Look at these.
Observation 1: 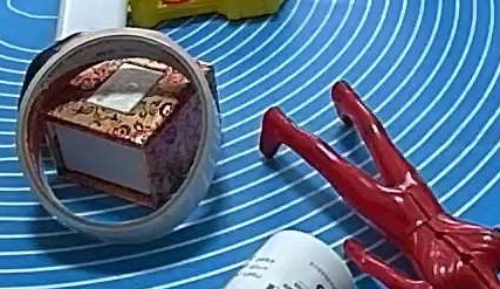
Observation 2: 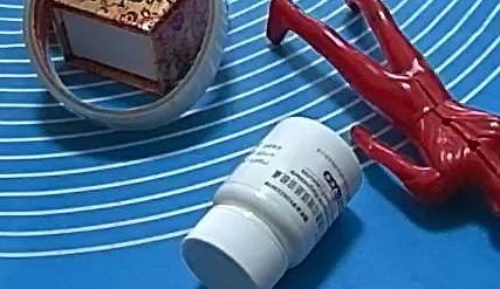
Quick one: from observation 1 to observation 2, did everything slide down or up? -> up
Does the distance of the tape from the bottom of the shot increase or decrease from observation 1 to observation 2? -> increase
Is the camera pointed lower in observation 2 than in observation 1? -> yes
